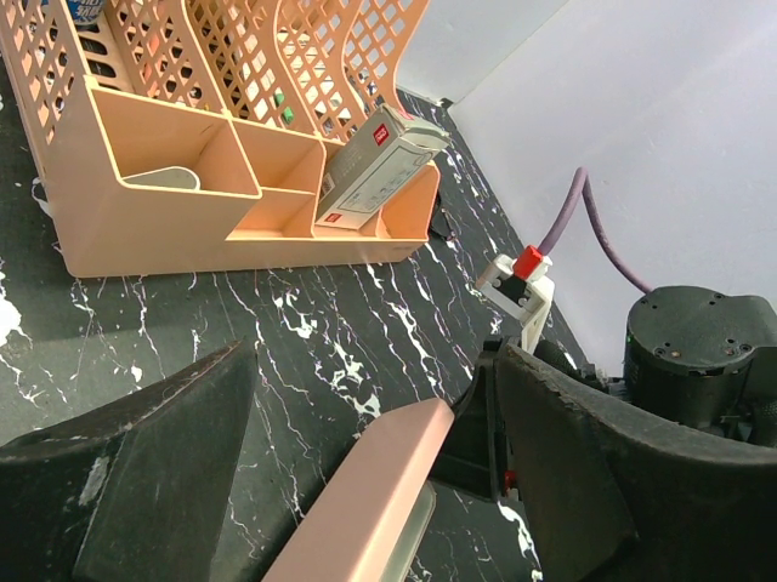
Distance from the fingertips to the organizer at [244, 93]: 34.1 centimeters.
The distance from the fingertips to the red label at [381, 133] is 24.1 centimeters.
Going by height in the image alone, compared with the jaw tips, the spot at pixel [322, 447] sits lower.
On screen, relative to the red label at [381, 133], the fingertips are lower.
